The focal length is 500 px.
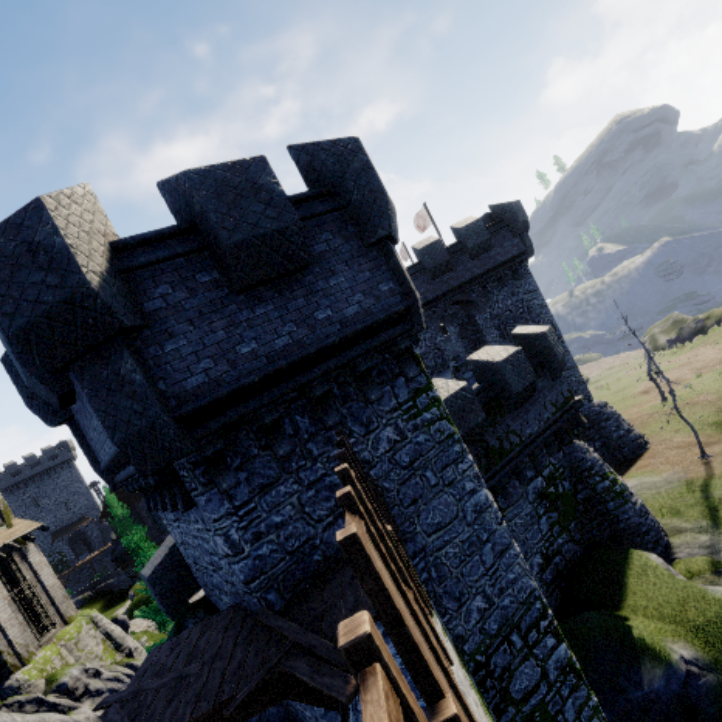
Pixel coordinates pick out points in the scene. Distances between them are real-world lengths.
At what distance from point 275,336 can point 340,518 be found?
3178 millimetres

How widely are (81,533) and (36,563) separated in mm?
55474

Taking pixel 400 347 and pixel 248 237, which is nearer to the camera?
pixel 248 237

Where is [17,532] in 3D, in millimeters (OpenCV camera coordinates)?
(-18898, 9514, 27604)

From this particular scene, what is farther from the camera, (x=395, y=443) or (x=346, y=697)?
(x=395, y=443)

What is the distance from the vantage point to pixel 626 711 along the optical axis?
1278 centimetres

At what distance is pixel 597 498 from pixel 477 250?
47.6 feet

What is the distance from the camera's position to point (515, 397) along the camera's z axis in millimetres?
16712

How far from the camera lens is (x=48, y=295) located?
20.9ft

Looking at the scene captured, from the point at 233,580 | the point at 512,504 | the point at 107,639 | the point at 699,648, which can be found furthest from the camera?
the point at 107,639

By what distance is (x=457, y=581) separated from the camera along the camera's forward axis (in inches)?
353

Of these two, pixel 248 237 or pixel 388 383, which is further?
pixel 388 383

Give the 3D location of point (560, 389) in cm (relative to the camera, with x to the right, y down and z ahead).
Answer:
(777, 114, 1896)

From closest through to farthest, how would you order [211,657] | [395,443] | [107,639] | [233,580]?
[211,657] < [233,580] < [395,443] < [107,639]

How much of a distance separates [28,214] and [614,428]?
28.2 m

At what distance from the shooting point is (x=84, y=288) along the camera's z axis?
6292 mm

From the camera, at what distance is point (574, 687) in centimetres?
970

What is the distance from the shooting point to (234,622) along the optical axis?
7719 millimetres

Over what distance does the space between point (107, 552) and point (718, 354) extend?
71365mm

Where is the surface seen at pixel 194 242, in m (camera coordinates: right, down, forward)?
(-2.47, -1.75, 7.62)

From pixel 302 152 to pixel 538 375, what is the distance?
12841 millimetres

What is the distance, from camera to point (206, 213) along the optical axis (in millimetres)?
7372

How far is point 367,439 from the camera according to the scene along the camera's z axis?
28.9ft
